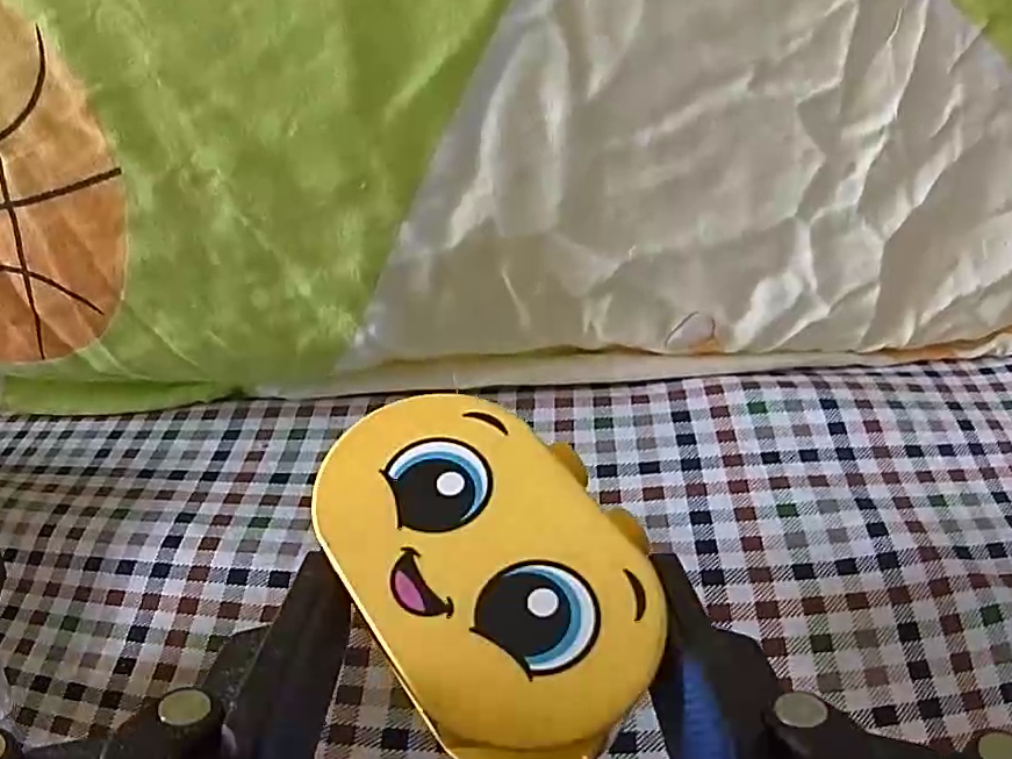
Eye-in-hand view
Q1. In a list sorted by decreasing x-coordinate, would an object exactly at the image centre come before or after the checked cloth at [875, 489]?
[A] before [B] after
A1. B

Q2. If you cut the photo in half but wanted to keep the part of the checked cloth at [875, 489], which half would you throw away, left or right?
[A] left [B] right
A2. A

